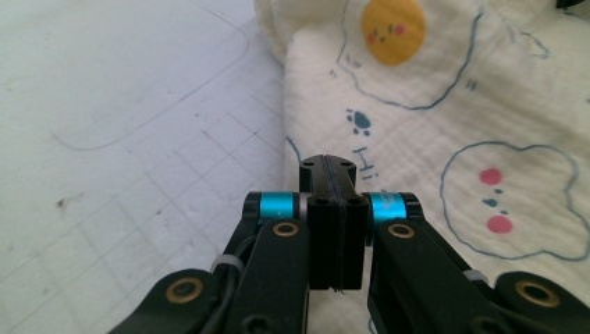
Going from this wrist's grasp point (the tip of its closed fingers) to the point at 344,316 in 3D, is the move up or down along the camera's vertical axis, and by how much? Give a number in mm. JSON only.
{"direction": "down", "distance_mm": 55}

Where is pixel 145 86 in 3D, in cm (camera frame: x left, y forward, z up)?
(10.0, 20.1, 5.3)

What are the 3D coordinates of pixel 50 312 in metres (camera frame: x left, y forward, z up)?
(0.104, 0.127, -0.062)

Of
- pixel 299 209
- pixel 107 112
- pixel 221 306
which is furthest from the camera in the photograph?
pixel 107 112

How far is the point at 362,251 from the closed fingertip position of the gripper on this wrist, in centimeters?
3.7

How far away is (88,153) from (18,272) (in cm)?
6.6

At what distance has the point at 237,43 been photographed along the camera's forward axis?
225mm

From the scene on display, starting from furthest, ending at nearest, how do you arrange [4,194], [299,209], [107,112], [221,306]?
[107,112]
[4,194]
[299,209]
[221,306]

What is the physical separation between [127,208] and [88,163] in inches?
1.63

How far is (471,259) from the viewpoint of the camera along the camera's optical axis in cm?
12.2

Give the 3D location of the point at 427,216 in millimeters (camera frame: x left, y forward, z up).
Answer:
(-62, 141, -23)

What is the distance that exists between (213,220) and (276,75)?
0.354ft

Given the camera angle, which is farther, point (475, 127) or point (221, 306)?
point (475, 127)

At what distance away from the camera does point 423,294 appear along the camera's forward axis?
53 millimetres

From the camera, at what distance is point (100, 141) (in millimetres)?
177

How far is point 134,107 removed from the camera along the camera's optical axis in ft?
0.63

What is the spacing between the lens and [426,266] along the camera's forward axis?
60 mm

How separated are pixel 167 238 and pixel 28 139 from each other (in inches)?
4.53

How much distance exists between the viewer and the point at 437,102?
0.560ft

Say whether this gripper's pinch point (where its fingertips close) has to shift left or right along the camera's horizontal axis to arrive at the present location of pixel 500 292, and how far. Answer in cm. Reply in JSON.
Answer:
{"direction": "right", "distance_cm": 2.9}

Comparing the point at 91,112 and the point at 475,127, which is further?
the point at 91,112

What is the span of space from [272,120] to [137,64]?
11.2 centimetres

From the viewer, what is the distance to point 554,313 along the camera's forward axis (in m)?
0.05

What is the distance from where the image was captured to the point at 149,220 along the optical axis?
150 mm

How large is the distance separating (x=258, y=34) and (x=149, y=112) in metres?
0.10

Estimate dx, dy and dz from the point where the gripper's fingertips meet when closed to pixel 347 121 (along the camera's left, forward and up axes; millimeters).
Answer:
(-19, 53, 32)

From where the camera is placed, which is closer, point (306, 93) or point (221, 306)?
point (221, 306)
